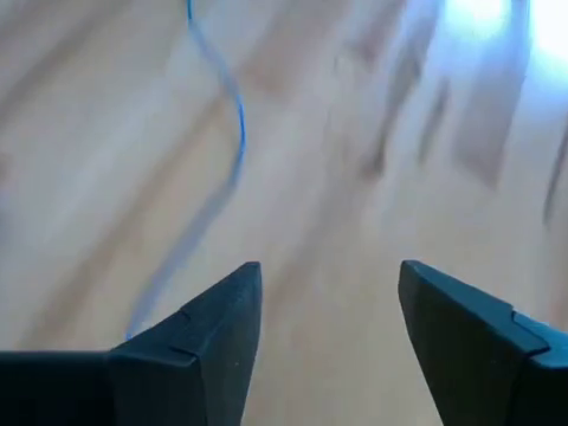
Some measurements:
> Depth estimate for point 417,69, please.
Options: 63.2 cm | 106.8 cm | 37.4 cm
37.4 cm
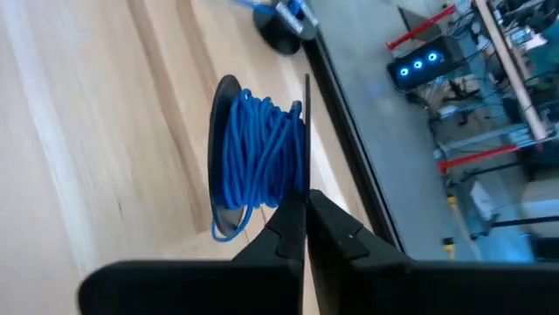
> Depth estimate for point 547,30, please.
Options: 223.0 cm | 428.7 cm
223.0 cm
